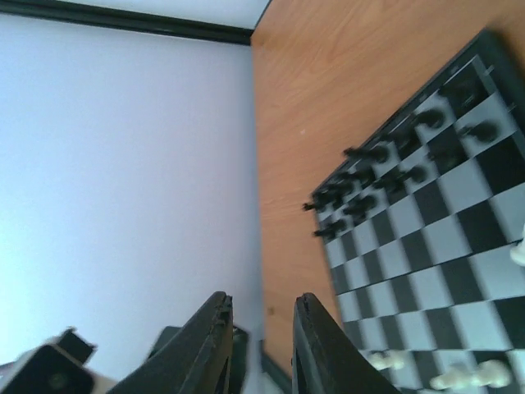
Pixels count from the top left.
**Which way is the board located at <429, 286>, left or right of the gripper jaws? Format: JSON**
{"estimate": "right"}

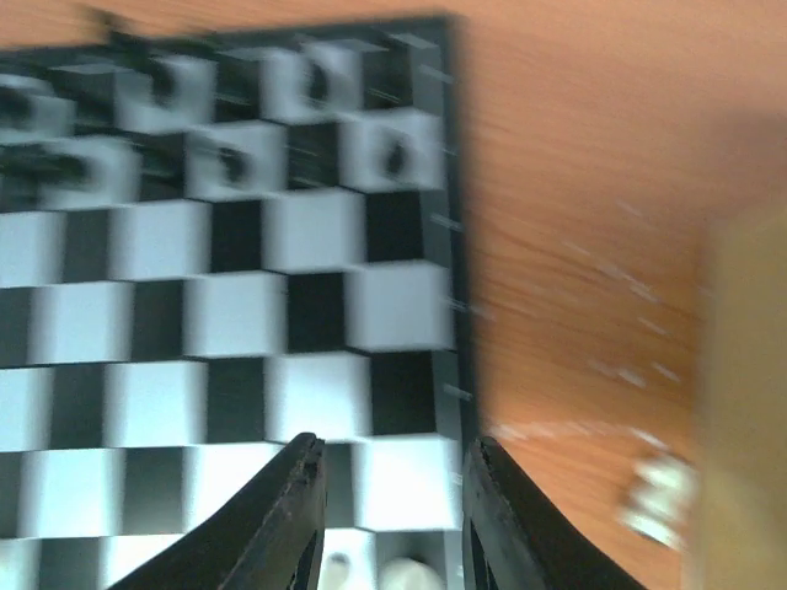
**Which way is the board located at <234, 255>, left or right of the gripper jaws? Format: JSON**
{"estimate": "left"}

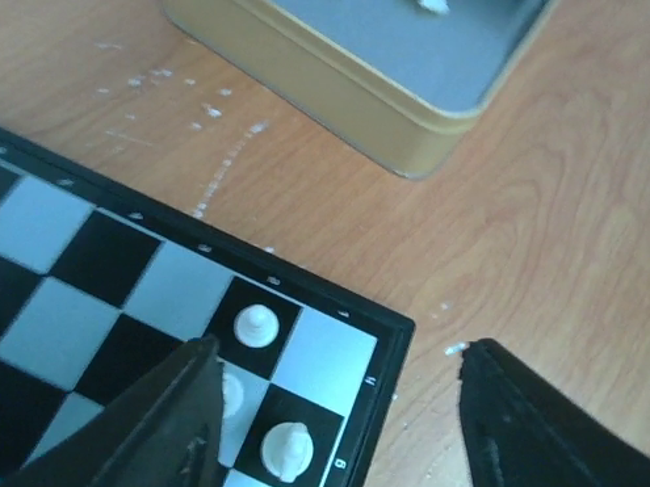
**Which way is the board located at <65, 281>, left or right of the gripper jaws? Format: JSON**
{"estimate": "left"}

